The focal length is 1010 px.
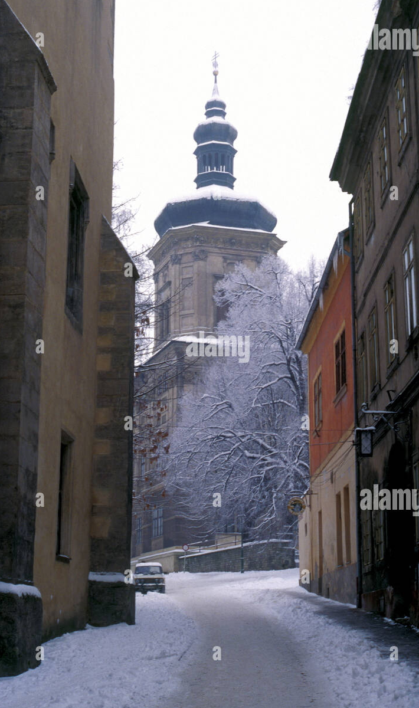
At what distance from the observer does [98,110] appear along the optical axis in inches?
706

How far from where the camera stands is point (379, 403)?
18.5 metres

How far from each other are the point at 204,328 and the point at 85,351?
166 feet

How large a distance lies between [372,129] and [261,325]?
2348cm

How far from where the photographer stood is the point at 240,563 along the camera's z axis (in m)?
47.1

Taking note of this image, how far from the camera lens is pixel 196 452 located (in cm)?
4149

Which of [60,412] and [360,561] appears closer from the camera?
[60,412]

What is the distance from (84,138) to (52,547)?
6752 mm

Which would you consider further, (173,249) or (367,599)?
(173,249)

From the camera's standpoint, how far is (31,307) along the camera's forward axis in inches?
414

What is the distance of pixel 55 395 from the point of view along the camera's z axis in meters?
13.5

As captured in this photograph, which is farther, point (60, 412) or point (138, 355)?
point (138, 355)

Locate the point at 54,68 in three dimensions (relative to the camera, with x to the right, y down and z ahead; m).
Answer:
(-2.08, -3.83, 13.66)

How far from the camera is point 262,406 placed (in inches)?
1665

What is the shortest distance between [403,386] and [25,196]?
7.84 m

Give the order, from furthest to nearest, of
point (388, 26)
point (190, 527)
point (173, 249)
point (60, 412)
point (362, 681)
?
1. point (173, 249)
2. point (190, 527)
3. point (388, 26)
4. point (60, 412)
5. point (362, 681)

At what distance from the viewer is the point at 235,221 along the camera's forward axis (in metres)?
72.6

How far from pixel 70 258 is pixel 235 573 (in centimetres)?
3218

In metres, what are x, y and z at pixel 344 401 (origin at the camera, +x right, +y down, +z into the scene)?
(3.08, 1.08, 23.04)

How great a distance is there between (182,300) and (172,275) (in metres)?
2.19

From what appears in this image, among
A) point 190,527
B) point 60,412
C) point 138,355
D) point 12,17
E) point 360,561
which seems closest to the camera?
point 12,17

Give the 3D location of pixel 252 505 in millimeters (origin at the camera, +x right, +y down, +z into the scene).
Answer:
(1748, 6210, 41213)

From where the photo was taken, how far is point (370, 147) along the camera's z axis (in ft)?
66.4
